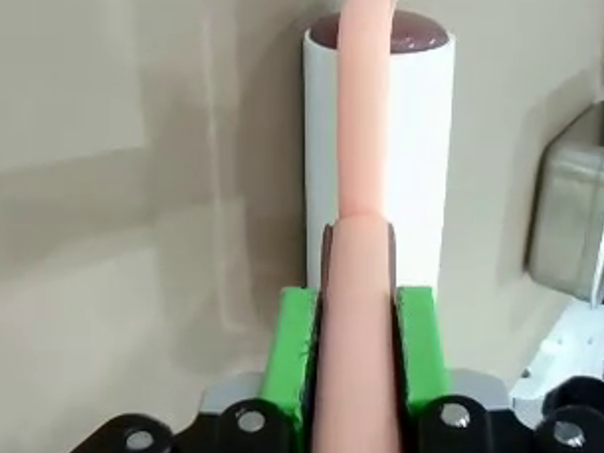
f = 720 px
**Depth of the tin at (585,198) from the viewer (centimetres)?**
approx. 44.9cm

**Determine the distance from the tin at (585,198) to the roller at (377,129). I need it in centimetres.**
approx. 33.6cm

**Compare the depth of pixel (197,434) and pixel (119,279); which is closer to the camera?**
pixel (197,434)

